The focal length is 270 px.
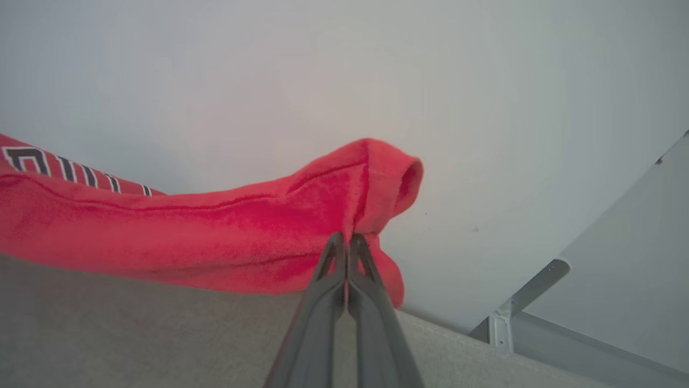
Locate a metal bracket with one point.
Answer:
[506,318]

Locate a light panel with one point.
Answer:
(619,258)

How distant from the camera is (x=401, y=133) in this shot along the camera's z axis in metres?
0.273

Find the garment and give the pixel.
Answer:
(215, 232)
